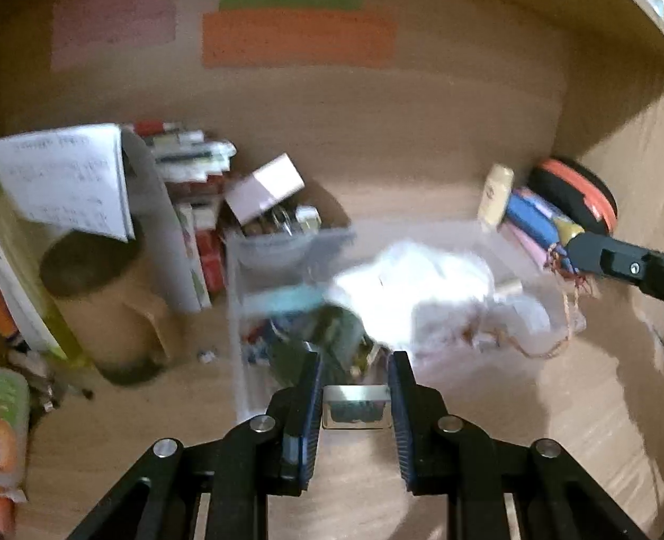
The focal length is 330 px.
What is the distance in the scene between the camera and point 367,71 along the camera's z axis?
310 millimetres

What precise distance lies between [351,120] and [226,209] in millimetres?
170

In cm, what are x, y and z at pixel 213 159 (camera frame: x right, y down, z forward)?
(-9.7, -8.9, 24.2)

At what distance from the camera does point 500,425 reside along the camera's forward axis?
0.677 ft

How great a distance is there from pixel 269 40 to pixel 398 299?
280 millimetres

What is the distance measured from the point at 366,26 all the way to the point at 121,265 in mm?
321

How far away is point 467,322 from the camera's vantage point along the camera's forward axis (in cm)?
18.9

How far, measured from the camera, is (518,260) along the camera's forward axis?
0.870 ft

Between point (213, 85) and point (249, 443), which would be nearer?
point (249, 443)

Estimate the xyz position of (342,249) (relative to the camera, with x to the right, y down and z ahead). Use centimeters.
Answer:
(0.9, -1.8, 29.1)

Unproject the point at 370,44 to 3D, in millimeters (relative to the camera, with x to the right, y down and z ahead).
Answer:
(37, -245, 291)

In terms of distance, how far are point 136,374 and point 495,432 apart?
28.2 centimetres

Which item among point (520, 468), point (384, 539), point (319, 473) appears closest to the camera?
point (520, 468)

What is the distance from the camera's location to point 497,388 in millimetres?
234

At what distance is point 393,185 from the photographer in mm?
407

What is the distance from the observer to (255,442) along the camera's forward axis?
7.0cm

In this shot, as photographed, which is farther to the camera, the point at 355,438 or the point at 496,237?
the point at 496,237

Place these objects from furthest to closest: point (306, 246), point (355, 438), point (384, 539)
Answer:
point (306, 246) → point (355, 438) → point (384, 539)

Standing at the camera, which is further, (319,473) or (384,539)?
(319,473)

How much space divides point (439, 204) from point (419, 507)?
388mm

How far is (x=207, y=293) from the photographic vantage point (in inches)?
11.65

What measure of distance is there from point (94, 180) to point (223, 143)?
0.131 metres

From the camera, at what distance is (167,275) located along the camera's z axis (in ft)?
0.870
